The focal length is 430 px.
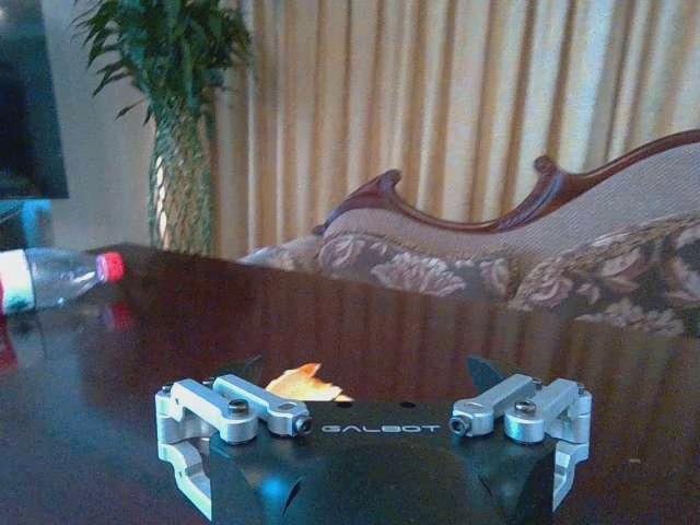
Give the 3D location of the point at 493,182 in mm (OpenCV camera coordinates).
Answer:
(713, -400, 2053)

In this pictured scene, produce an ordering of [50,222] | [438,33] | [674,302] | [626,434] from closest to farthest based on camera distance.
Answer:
1. [626,434]
2. [674,302]
3. [438,33]
4. [50,222]

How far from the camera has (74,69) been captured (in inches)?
90.57

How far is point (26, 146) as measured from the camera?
1947 mm

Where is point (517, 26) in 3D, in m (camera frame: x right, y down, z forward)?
(0.757, -1.048, 1.865)

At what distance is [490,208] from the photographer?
82.52 inches

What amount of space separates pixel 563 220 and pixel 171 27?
170.5 cm

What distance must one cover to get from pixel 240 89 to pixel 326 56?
573 millimetres

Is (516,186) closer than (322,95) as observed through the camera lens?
Yes

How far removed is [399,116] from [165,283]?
6.102 ft

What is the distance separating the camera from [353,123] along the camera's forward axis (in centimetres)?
228.3

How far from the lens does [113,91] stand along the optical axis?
8.170ft

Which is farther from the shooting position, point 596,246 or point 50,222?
point 50,222

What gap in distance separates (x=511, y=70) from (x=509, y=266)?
1020 millimetres

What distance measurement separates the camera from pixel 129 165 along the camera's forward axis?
2.675 metres

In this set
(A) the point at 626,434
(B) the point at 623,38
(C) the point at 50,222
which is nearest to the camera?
(A) the point at 626,434

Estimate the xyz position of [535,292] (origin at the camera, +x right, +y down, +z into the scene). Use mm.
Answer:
(580, 84, 1303)

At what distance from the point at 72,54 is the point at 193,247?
4.106 ft

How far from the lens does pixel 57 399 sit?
300 mm

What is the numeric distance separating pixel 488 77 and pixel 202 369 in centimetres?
203.0

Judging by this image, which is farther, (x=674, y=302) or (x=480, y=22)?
(x=480, y=22)

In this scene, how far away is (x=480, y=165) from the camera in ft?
6.805

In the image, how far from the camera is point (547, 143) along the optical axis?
1.898m
